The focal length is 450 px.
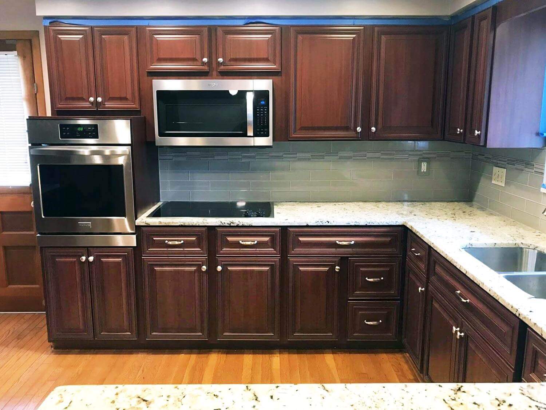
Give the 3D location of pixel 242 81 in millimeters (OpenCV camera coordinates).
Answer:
(-192, -779, 2844)

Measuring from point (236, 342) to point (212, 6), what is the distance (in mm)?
2155

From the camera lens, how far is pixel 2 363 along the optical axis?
2.86 metres

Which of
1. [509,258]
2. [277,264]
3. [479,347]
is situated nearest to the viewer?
[479,347]

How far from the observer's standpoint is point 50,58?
288 cm

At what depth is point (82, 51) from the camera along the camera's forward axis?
288cm

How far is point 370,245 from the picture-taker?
280cm

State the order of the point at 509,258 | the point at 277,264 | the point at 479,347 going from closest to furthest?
the point at 479,347, the point at 509,258, the point at 277,264

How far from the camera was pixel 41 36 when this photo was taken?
3.22m

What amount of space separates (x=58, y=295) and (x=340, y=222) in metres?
1.84

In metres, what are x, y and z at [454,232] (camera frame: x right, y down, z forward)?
(0.98, 0.15, 2.43)

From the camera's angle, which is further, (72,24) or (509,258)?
(72,24)

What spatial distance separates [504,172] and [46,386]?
3047mm

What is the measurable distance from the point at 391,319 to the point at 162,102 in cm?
202

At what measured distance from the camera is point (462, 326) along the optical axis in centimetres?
194

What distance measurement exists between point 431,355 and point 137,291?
178 centimetres

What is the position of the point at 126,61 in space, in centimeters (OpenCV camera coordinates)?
(-94, -92, 289)

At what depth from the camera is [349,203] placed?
330cm

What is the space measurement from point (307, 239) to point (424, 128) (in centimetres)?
110

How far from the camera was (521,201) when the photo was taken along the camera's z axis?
8.63 ft

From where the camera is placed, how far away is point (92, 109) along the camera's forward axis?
9.68 feet

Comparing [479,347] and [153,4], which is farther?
[153,4]

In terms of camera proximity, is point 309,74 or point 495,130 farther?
point 309,74
